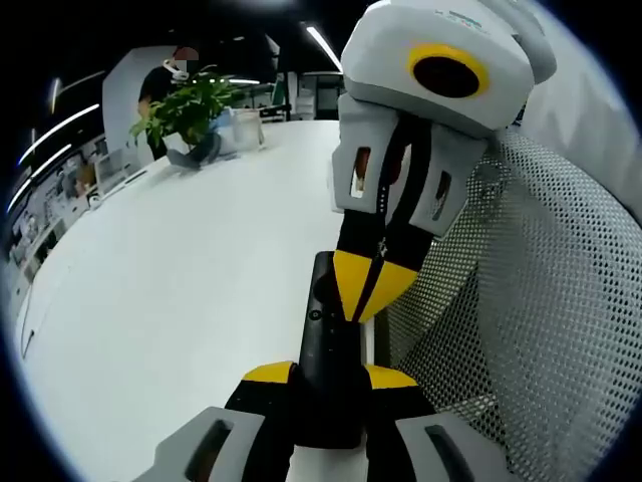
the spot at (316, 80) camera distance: 4030 millimetres
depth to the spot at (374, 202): 102 millimetres
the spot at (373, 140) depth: 92 millimetres
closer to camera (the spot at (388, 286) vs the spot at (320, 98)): the spot at (388, 286)
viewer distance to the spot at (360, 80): 65 millimetres
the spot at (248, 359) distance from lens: 128 millimetres
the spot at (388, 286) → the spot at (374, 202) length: 47 millimetres
